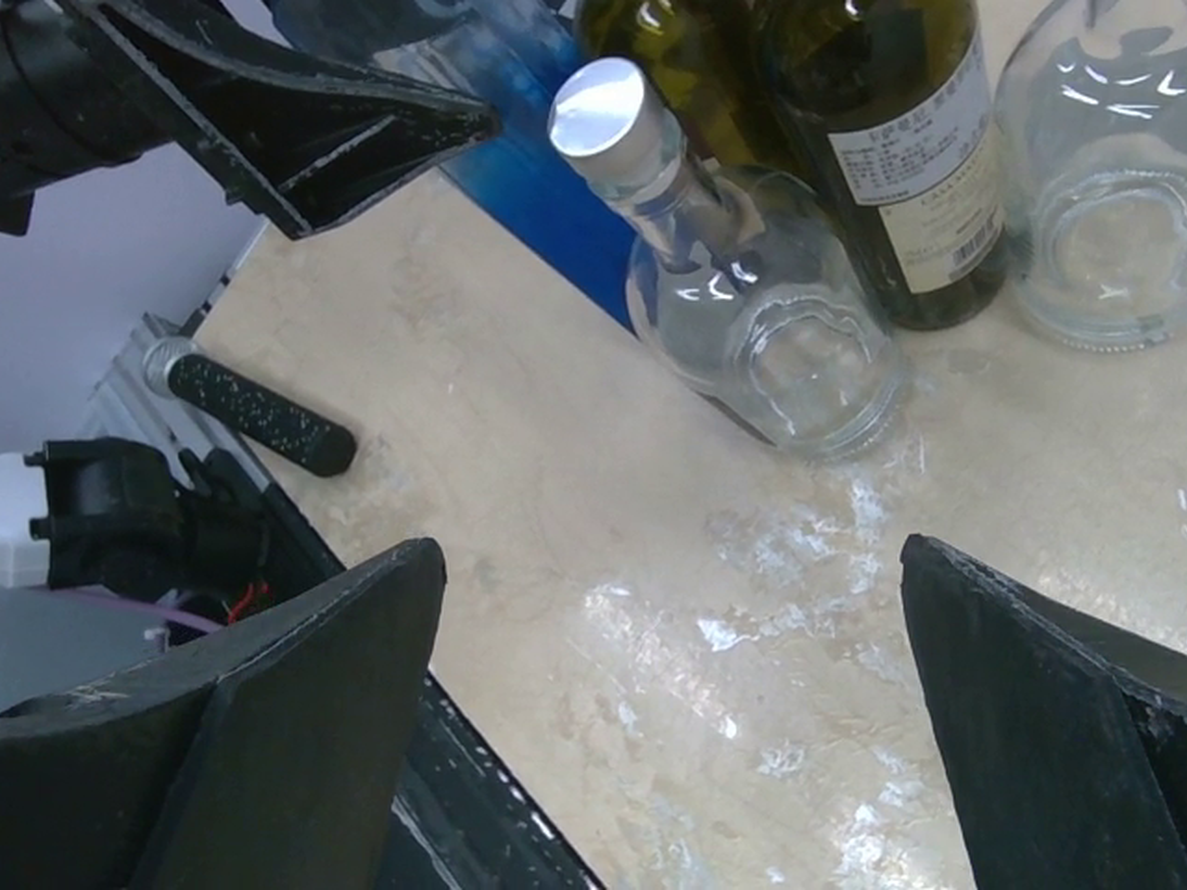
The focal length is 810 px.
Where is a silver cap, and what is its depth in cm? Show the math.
Position in the image: (611, 121)
Edge pixels: (568, 80), (661, 173)
Size in pixels = sqrt((661 - 568)^2 + (173 - 80)^2) = 132 px
Actual size: about 3.8 cm
Depth = focal length * actual size / size in pixels = 810 * 3.8 / 132 = 23.3 cm
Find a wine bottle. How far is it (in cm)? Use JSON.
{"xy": [874, 63], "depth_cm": 24.7}
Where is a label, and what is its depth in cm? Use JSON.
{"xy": [917, 162], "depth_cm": 28.3}
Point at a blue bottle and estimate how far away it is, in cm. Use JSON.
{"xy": [492, 47], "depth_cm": 28.6}
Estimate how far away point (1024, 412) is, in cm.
39.0
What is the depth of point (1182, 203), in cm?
27.3
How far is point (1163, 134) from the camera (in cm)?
25.6
